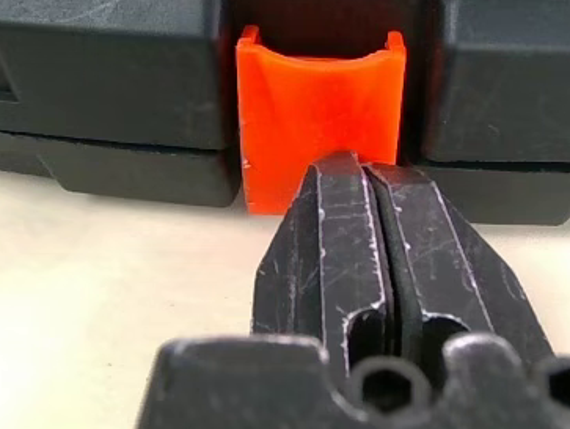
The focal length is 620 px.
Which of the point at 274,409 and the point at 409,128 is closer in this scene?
the point at 274,409

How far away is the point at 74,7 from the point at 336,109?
45 millimetres

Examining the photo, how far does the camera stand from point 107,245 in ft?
0.46

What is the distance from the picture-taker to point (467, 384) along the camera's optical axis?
0.170 feet

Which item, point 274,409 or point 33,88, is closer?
point 274,409

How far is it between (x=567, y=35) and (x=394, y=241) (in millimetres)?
45

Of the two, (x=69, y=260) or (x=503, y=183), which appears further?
(x=69, y=260)

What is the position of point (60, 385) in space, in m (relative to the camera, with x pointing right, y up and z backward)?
(-0.043, -0.033, -0.123)

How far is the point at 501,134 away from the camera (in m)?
0.10

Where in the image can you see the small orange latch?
(317,113)

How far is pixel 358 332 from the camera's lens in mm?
62

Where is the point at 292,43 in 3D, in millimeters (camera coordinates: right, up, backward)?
(1, 29, -104)

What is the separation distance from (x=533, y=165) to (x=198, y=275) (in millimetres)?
72

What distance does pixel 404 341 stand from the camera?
0.06 meters

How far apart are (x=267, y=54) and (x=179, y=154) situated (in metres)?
0.03

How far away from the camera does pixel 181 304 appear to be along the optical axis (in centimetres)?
13.2

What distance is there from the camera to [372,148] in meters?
0.10

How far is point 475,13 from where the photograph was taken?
8.9cm
